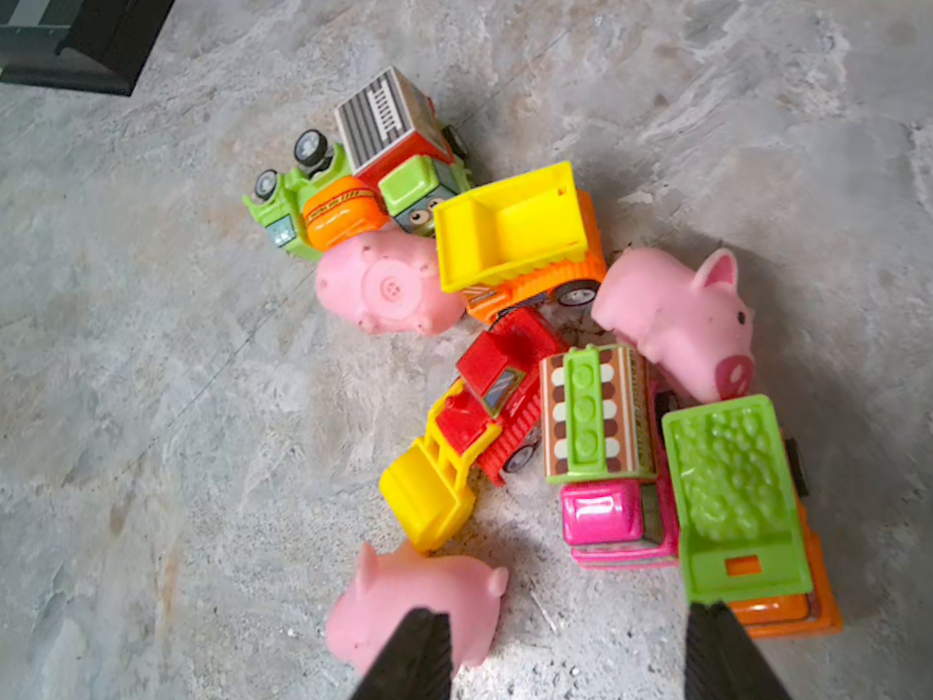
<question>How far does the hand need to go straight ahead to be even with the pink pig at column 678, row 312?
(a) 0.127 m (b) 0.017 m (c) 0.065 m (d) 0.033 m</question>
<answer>(c)</answer>
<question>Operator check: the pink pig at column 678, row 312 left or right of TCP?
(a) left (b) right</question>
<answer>(b)</answer>
